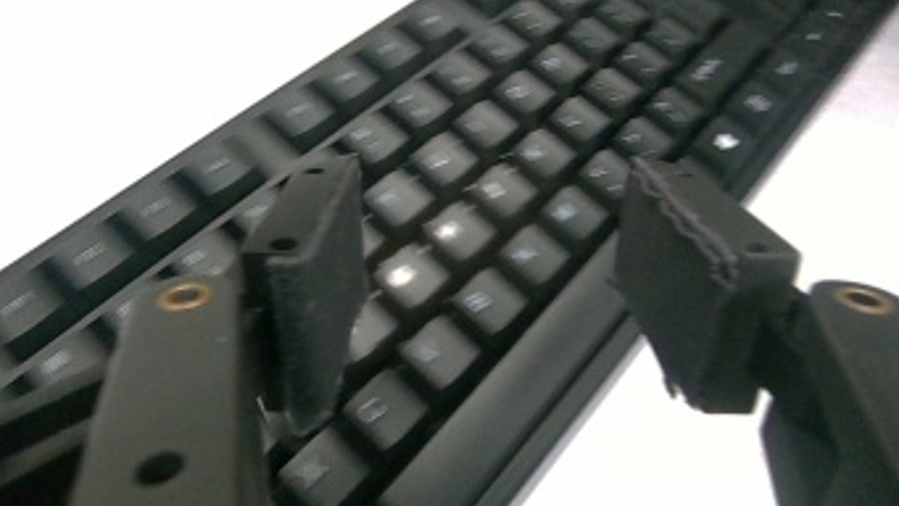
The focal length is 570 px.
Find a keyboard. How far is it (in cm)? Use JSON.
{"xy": [591, 54], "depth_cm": 19.2}
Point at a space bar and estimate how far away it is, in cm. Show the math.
Location: (428, 499)
Opposite edges: (488, 377), (538, 420)
Apparent size = √((538 − 488)² + (420 − 377)²) = 66 px
Physical size ≈ 1.6 cm
Distance = focal length × physical size ÷ apparent size = 570 × 1.6 ÷ 66 = 13.8 cm
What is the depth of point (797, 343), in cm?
7.6
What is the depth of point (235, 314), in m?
0.07
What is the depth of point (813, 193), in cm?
20.2
